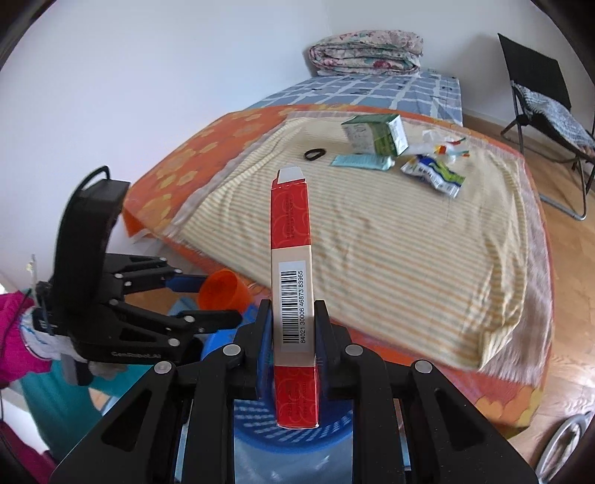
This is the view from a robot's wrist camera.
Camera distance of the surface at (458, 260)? 22.2 cm
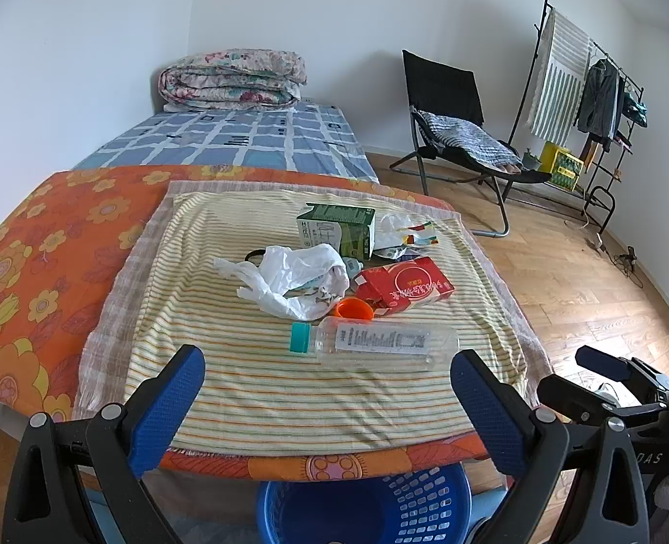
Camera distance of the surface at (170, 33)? 102.2 cm
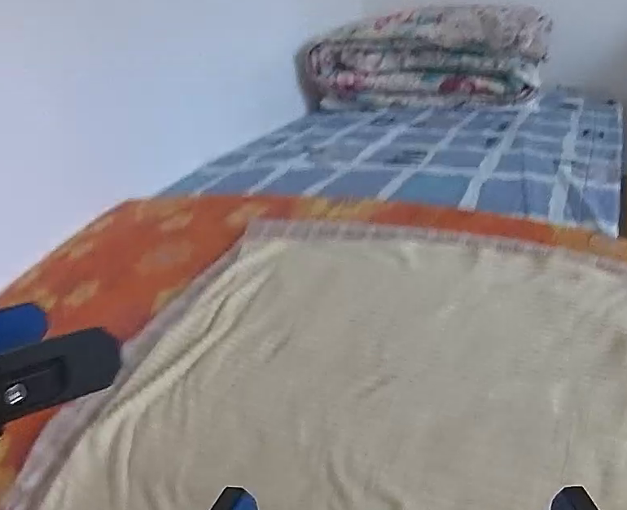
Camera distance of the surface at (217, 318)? 53.3 cm
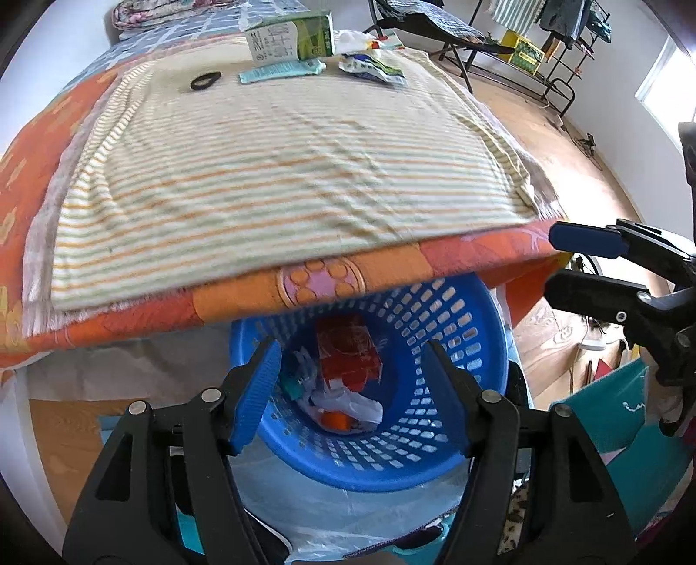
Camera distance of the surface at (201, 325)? 14.3 cm
